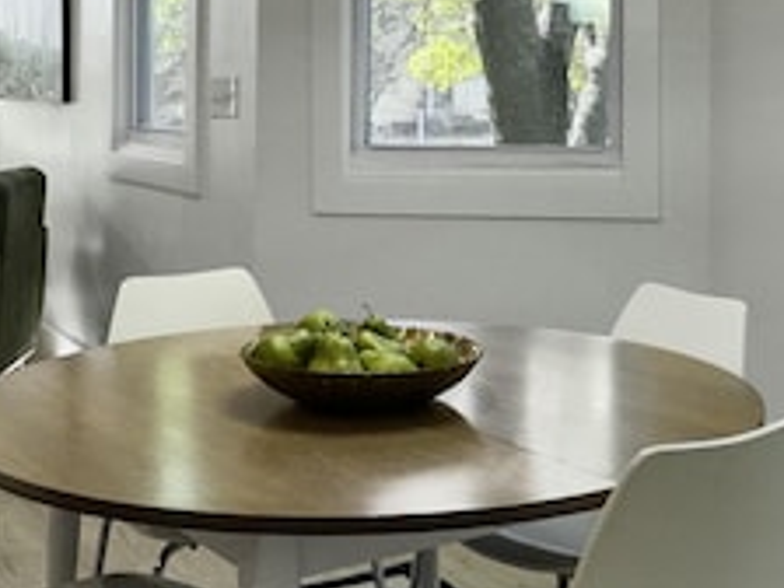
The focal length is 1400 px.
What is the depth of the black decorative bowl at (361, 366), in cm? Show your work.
Edge pixels: (241, 358), (480, 358)
Real size ≈ 33.7 cm
Size in the image = 480 - 241 = 239 px
Distance = focal length * real size / size in the image = 1400 * 33.7 / 239 = 197.4 cm
